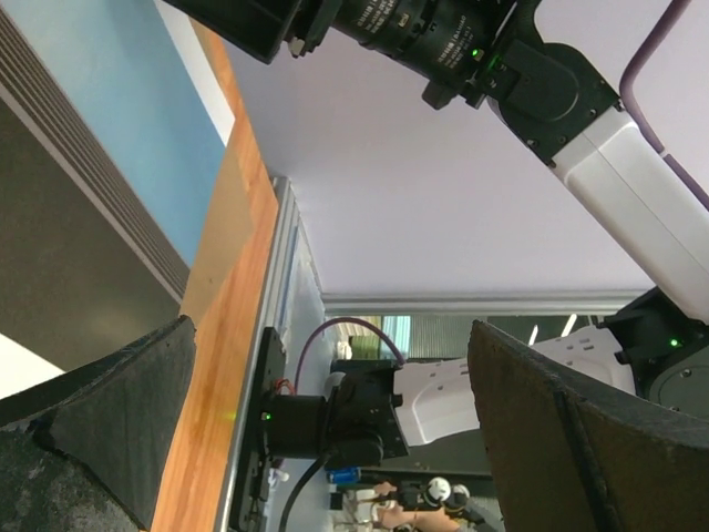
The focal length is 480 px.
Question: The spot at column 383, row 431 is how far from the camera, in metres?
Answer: 0.436

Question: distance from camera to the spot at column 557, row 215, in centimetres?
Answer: 67.3

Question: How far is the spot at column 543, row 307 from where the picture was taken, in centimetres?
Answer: 82.5

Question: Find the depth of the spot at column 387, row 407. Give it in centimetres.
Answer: 42.9

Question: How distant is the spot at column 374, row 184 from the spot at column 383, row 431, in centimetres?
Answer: 32.8

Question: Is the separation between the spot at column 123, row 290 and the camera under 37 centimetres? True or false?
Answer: true

